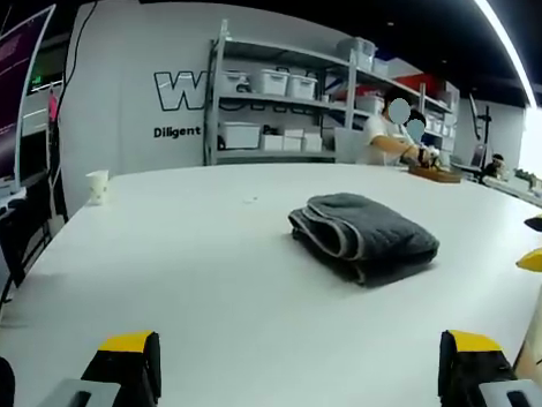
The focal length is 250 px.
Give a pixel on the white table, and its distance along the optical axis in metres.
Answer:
(223, 298), 0.247 metres

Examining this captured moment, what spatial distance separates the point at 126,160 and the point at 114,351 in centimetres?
272.9

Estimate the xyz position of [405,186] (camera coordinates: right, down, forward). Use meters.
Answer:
(0.564, -0.084, 0.924)

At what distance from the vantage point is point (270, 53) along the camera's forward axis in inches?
90.53

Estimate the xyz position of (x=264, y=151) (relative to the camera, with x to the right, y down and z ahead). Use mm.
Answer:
(-71, -541, 2518)

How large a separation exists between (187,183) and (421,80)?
5118 mm

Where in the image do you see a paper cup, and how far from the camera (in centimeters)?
(97, 186), 52.6 centimeters

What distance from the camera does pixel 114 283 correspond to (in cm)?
25.4

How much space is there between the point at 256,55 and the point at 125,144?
171.5 centimetres

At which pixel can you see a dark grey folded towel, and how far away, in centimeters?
[364, 239], 26.6 centimeters

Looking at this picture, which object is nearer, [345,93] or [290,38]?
[290,38]

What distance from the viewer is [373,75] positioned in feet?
8.573

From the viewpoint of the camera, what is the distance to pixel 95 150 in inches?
81.02

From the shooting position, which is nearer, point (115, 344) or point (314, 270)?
point (115, 344)

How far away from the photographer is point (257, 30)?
248.4 centimetres

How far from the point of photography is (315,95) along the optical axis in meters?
3.028

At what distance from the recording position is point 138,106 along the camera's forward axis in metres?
2.206

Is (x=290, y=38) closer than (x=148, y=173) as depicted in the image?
No

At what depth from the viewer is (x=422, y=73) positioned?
3798 millimetres

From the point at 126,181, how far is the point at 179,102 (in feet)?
6.288
